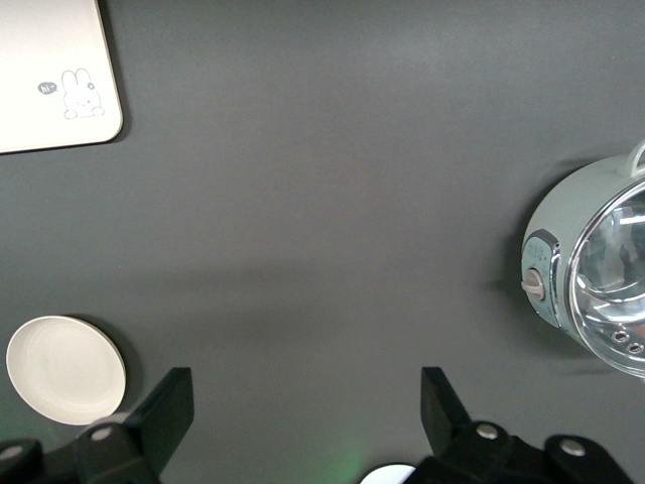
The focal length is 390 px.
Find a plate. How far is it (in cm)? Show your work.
Location: (66, 368)
Edge pixels: (10, 341), (122, 397)
Apparent span = √((122 - 10)² + (397 - 341)²) = 125 px
Physical span ≈ 20.8 cm
Distance from the camera = focal length × physical span / apparent span = 390 × 20.8 / 125 = 64.9 cm
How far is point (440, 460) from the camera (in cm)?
8.9
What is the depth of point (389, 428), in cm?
63.8
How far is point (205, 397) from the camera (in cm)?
65.0
